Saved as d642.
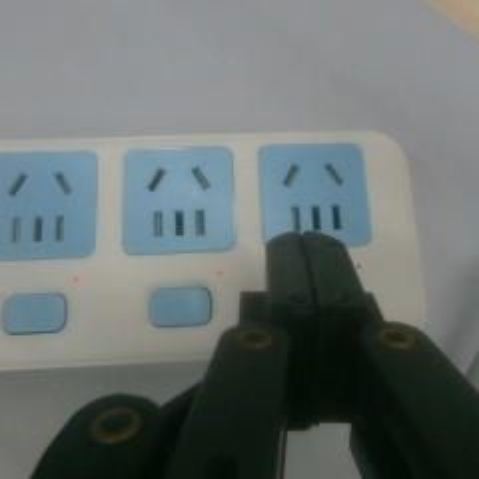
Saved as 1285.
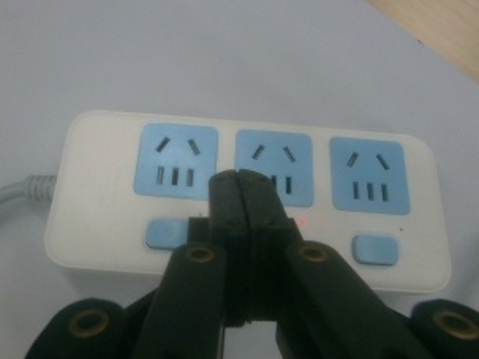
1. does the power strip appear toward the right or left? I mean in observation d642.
left
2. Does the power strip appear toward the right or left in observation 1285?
right
